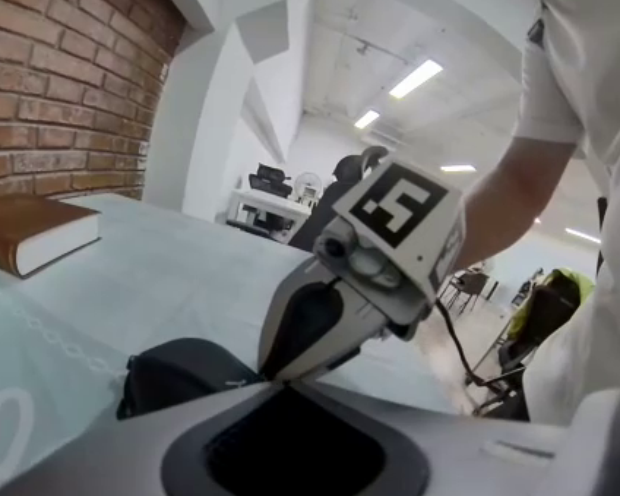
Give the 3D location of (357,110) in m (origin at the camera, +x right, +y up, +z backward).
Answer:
(1.140, 3.170, -4.758)

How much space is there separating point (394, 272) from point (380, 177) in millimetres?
74

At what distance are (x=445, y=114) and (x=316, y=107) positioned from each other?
9.152ft

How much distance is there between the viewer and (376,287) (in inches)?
6.29

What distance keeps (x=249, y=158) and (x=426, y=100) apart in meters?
3.272

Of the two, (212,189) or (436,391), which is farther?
(212,189)

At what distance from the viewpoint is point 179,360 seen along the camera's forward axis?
0.317ft

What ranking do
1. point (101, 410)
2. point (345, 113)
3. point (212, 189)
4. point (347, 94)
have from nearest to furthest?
point (101, 410)
point (212, 189)
point (347, 94)
point (345, 113)

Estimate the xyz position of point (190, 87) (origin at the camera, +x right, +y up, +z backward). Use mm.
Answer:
(-423, 625, -673)

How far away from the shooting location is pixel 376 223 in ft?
0.520

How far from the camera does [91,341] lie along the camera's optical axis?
11.7 cm

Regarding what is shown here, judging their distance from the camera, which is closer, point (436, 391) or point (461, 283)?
point (436, 391)

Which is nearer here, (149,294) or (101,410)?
(101,410)

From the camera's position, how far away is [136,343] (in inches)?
5.53

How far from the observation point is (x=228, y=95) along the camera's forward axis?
86.6 cm

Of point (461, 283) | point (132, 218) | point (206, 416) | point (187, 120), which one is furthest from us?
point (461, 283)

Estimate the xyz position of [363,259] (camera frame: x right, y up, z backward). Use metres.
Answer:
(0.041, -0.008, -0.167)

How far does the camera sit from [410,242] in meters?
0.139

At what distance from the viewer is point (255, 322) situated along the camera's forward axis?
0.788 feet

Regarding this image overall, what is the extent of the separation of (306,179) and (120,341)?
5351 millimetres

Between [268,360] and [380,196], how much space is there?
153 mm

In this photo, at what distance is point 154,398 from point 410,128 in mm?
5960

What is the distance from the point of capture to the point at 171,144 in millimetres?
724
